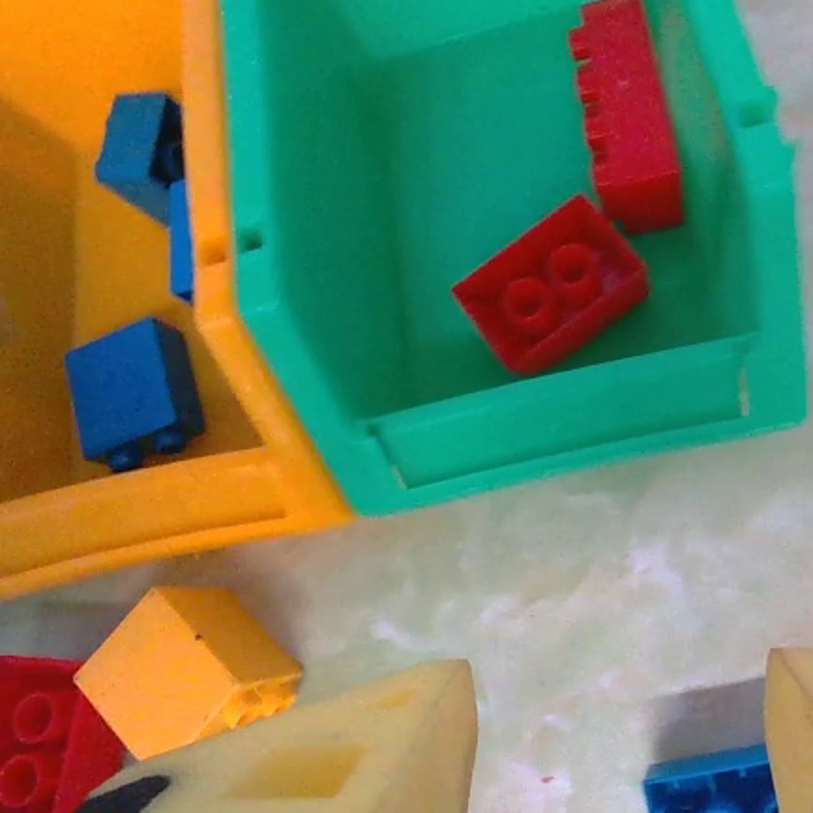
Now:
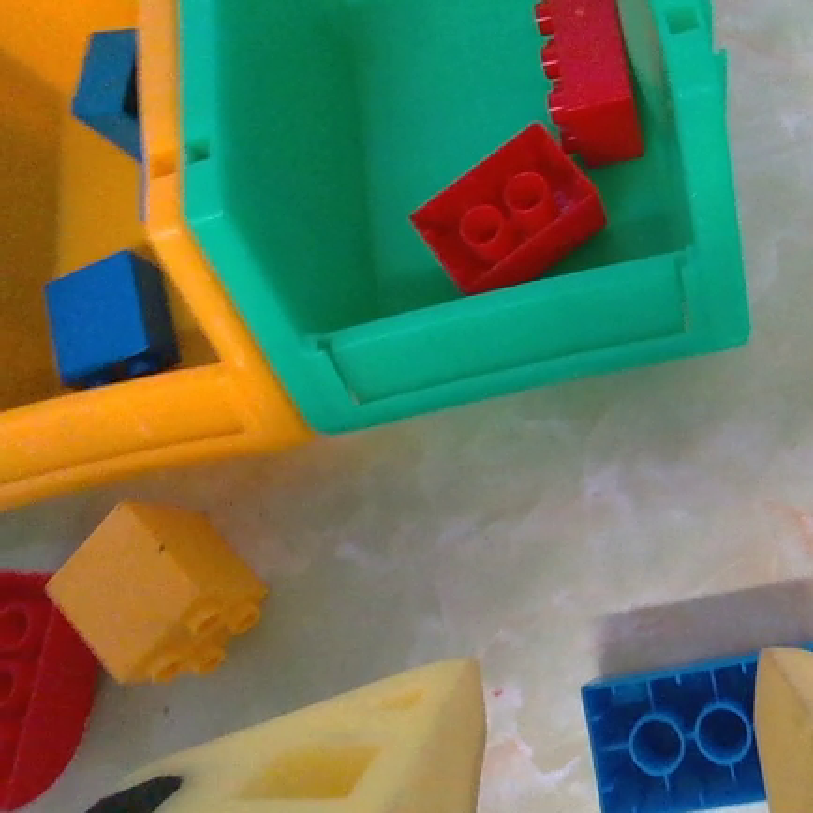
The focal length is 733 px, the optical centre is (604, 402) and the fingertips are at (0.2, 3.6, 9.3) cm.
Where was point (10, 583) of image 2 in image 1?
[32, 672]
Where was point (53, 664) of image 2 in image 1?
[79, 760]
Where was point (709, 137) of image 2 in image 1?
[778, 230]
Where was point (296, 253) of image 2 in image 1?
[343, 335]
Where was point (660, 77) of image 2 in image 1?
[717, 160]
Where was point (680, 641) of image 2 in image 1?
[736, 725]
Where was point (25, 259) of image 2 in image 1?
[43, 327]
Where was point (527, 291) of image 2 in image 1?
[583, 375]
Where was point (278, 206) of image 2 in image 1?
[325, 288]
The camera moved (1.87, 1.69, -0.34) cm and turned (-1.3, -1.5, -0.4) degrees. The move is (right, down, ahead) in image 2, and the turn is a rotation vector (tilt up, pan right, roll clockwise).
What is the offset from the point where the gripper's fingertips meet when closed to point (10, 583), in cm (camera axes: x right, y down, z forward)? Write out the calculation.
Match in image 1: (32, 672)
Lens distortion: small
Corrected for the turn = (32, 672) rotated by (1.3, 1.5, 0.4) degrees = (65, 644)
Shift in y = 644 - 583 = 61 px
Pixels from centre = 644 - 402 = 242 px
Depth = (focal length × move down - pixels from centre × move ahead) / shift = (733 × 1.69 - 242 × (-0.34)) / 61 = (1238.77 - (-82.28)) / 61 = 1321.05 / 61 = 21.7 cm
Right of the camera ≈ -17.9 cm
Down from the camera ≈ 5.4 cm
From the fingertips = (right, down, depth) - fingertips = (-17.9, 5.4, 21.7) - (0.2, 3.6, 9.3) = (-18.1, 1.8, 12.4) cm
Would closing now pinch that exact spot? no
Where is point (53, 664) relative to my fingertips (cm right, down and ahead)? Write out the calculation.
Match in image 1: (79, 760)
Lens distortion: small
Corrected for the turn = (79, 760) rotated by (1.3, 1.5, 0.4) degrees = (110, 730)
Shift in y = 730 - 664 = 66 px
Pixels from centre = 730 - 402 = 328 px
Depth = (focal length × move down - pixels from centre × move ahead) / shift = (733 × 1.69 - 328 × (-0.34)) / 66 = (1238.77 - (-111.52)) / 66 = 1350.29 / 66 = 20.5 cm
Right of the camera ≈ -15.7 cm
Down from the camera ≈ 7.5 cm
From the fingertips = (right, down, depth) - fingertips = (-15.7, 7.5, 20.5) - (0.2, 3.6, 9.3) = (-15.9, 3.9, 11.2) cm
Would closing now pinch that exact spot? no
